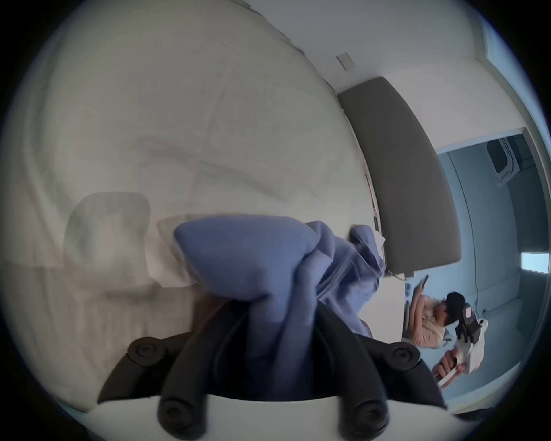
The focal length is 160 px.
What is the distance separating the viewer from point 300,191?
0.202m

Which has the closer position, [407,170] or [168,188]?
[168,188]

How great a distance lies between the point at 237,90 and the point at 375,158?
103.8 centimetres

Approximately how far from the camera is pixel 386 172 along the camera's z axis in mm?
828

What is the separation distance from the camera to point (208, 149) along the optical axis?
0.113 meters

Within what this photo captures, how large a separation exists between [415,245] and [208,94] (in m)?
1.030

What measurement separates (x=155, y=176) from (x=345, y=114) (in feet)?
4.629

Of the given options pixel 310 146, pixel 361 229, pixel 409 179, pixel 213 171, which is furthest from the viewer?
pixel 409 179

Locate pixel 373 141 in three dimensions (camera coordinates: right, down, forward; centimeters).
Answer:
(66.2, -53.6, 89.2)

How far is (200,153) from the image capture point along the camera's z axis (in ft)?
0.352

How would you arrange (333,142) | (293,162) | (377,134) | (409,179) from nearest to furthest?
(293,162) → (333,142) → (409,179) → (377,134)

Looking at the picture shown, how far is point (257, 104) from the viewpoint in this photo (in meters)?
0.173

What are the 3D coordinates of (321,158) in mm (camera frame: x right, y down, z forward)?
(89, -121, 295)

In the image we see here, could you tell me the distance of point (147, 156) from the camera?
0.077 meters

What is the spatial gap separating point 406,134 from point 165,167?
4.041 ft

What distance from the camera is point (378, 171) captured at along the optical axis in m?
0.865

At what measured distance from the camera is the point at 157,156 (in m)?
0.082

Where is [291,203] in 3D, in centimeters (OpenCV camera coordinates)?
(1.8, -1.9, 18.2)

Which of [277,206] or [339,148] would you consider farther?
[339,148]

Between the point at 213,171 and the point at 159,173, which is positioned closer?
the point at 159,173

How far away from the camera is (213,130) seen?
11.8 centimetres

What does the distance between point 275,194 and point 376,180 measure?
97.3cm

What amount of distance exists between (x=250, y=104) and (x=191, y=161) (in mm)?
117
